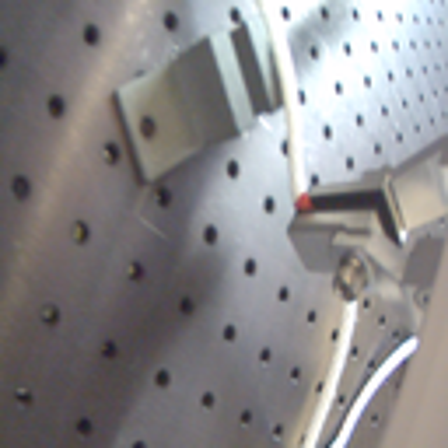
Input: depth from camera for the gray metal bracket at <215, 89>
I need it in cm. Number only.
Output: 12.7
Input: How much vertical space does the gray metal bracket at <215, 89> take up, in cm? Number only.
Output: 2.8
